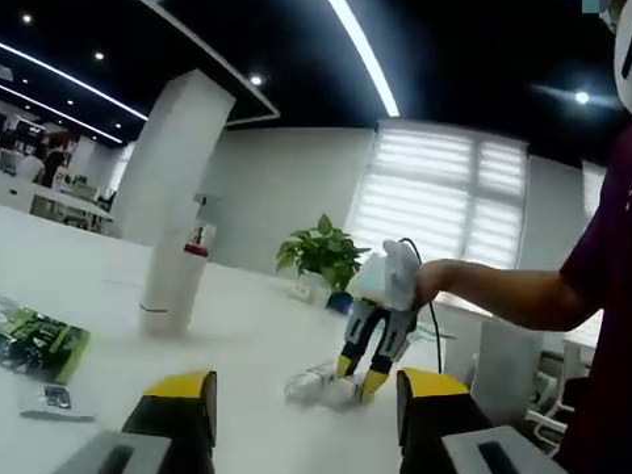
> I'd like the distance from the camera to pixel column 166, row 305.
30.9 centimetres
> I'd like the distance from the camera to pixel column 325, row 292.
111.1 centimetres
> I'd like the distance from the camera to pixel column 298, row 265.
123.3 centimetres
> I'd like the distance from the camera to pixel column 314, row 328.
66.5 centimetres
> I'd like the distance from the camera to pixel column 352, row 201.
277.3 centimetres
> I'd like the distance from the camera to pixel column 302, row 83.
278.9 centimetres
